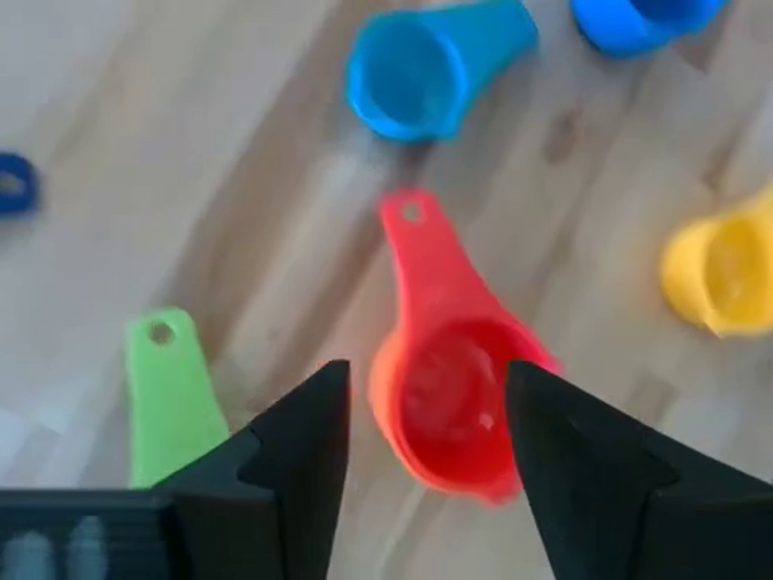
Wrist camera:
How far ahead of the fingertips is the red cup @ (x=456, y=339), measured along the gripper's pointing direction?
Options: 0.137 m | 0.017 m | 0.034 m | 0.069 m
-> 0.137 m
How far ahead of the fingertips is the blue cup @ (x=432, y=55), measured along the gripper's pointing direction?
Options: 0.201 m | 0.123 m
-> 0.201 m
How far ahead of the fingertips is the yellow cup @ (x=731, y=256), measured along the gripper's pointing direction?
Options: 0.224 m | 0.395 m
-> 0.224 m
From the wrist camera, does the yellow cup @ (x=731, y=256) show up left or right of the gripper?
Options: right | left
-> right
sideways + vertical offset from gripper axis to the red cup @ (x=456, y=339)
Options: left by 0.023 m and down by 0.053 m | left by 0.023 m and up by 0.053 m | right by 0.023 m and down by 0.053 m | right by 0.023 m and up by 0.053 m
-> right by 0.023 m and down by 0.053 m
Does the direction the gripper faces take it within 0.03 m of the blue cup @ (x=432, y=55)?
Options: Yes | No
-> No
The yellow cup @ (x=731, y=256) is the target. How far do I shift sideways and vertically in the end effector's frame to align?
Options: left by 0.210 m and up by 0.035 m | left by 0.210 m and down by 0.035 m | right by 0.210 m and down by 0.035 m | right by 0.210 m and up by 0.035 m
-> right by 0.210 m and down by 0.035 m
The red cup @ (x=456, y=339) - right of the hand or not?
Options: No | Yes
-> Yes
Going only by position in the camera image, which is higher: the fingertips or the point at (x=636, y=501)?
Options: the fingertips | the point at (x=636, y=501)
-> the fingertips
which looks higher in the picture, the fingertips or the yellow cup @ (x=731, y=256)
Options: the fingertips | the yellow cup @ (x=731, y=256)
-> the yellow cup @ (x=731, y=256)
